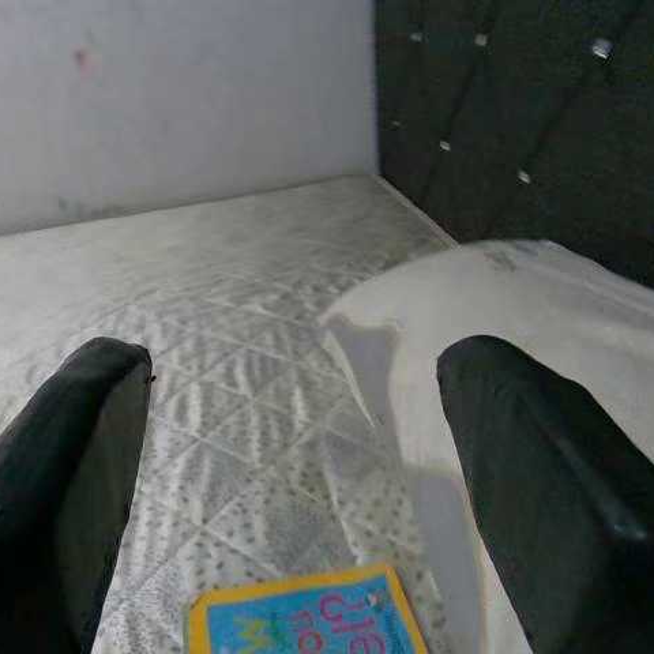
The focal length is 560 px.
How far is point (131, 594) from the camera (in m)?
0.52
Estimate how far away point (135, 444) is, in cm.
9.8
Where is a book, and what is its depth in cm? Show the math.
Pixel: (309, 621)
Endpoints: (190, 609), (410, 609)
Size in the image = 410 - 190 = 220 px
Actual size: about 19.2 cm
Distance = focal length * actual size / size in the image = 560 * 19.2 / 220 = 48.9 cm
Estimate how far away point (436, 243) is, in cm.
104.2
